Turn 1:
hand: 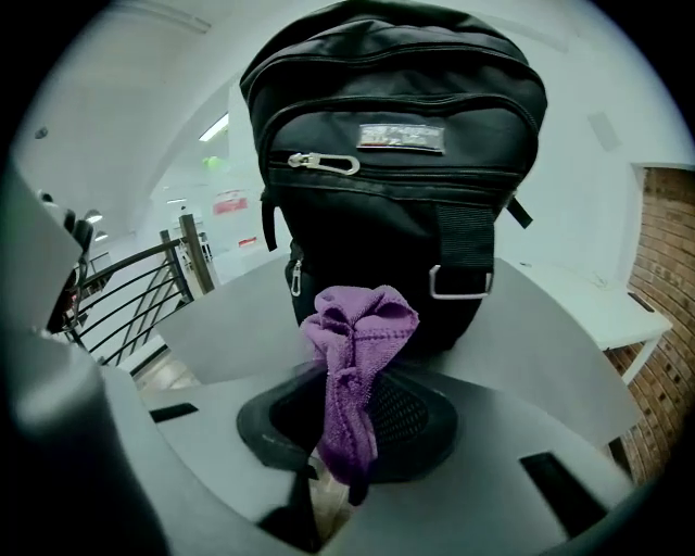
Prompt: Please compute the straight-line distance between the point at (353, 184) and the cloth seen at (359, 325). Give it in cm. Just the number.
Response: 9.4

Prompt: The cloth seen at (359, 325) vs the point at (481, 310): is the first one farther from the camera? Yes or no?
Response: no

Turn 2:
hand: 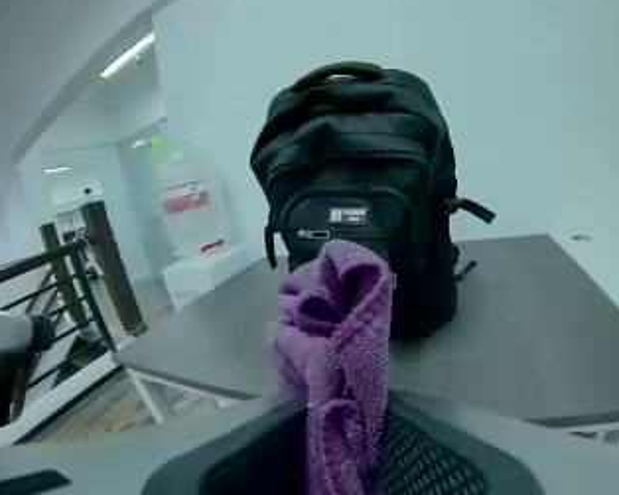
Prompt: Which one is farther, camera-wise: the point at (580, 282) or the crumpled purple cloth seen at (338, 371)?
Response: point at (580, 282)

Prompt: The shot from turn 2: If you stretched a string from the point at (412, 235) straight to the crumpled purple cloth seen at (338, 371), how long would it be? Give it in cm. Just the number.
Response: 35.9

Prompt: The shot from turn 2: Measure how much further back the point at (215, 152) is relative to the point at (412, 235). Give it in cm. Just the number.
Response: 90.6

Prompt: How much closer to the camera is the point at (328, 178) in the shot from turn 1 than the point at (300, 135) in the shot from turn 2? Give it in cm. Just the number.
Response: 31.6

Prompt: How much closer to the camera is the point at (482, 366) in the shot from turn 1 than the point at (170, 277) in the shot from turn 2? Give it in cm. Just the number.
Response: 100.5

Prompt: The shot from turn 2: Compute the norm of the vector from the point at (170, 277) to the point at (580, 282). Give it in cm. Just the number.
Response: 138.0

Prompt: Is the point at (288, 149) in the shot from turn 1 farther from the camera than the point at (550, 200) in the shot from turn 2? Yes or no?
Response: no

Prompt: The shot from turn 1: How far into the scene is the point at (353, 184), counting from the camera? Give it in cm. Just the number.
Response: 10.4

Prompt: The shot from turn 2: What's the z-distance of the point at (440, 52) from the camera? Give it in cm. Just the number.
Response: 84.0

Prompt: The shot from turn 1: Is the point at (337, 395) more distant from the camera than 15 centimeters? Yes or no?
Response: no

